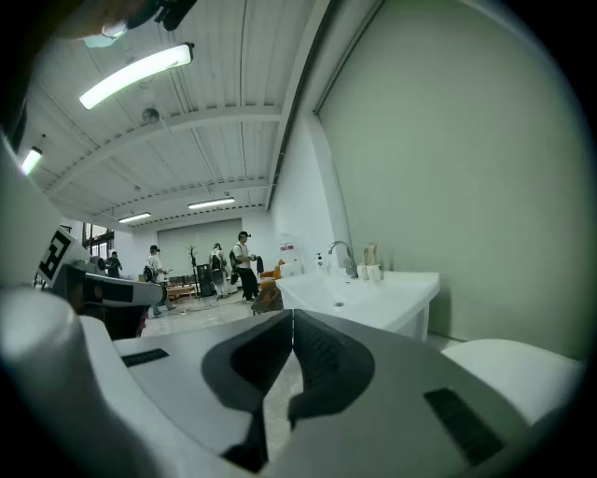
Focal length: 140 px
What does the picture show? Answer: A fisheye view over a gripper's jaws shows a white sink with a curved faucet against a wall, with several people standing in a large room in the background.
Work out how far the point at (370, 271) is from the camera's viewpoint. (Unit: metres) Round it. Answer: 0.71 m.
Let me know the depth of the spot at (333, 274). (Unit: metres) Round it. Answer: 1.16 m.
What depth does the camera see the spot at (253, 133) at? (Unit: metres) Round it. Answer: 1.84 m.
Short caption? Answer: Gripper facing a white sink
